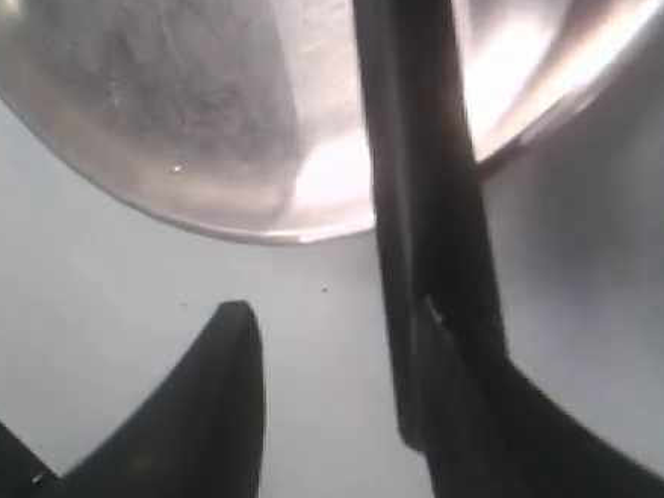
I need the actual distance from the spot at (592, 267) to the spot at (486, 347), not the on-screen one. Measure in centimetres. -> 7.0 cm
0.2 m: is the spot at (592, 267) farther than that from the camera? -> Nope
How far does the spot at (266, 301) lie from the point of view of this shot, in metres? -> 0.218 m
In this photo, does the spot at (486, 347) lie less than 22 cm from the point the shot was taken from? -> Yep
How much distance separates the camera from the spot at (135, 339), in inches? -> 10.4 in
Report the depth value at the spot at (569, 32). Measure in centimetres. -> 13.8 cm
